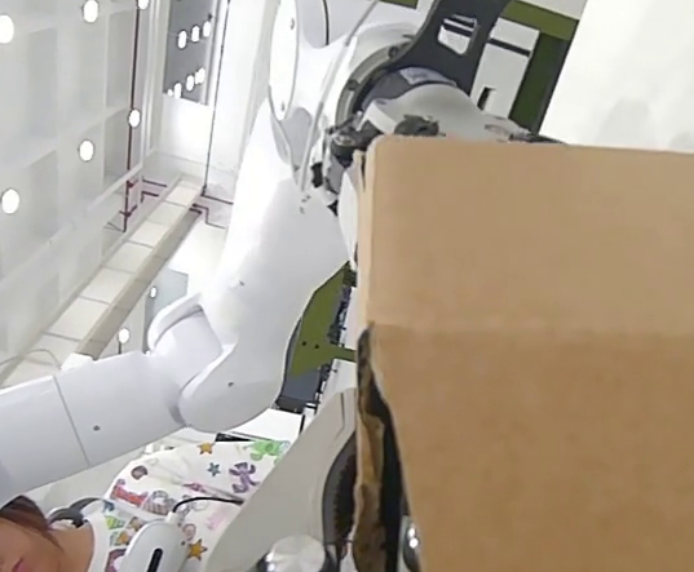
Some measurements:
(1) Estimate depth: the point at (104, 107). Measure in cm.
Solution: About 662.8 centimeters from the camera.
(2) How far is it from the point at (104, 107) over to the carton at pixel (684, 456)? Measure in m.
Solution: Around 7.239 meters.
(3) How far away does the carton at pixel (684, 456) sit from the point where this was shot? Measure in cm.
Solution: It's 6.4 centimeters away.
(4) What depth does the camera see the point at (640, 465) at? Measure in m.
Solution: That's 0.064 meters.
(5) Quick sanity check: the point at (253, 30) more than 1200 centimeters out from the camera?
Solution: no
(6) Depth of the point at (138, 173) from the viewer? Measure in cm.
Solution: It's 701.1 centimeters away.
